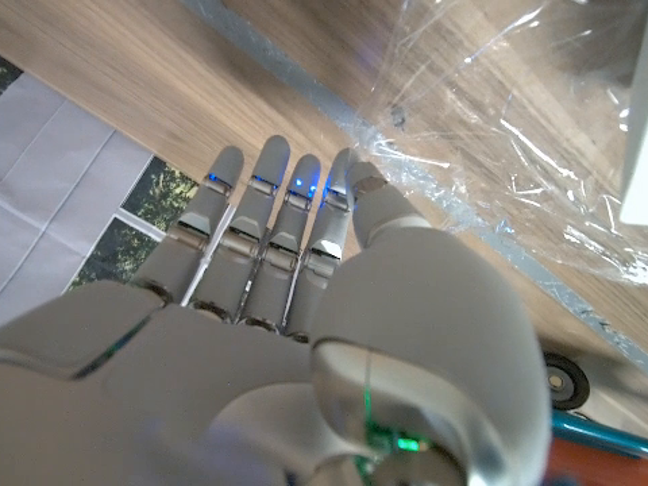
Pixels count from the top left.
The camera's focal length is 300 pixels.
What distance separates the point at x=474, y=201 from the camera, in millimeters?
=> 205
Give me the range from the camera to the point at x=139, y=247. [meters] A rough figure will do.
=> 0.35
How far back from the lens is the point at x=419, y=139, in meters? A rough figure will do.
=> 0.18
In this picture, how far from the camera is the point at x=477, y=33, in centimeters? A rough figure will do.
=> 12
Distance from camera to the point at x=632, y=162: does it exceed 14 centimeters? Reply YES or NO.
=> NO
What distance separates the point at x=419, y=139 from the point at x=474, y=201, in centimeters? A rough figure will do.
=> 6
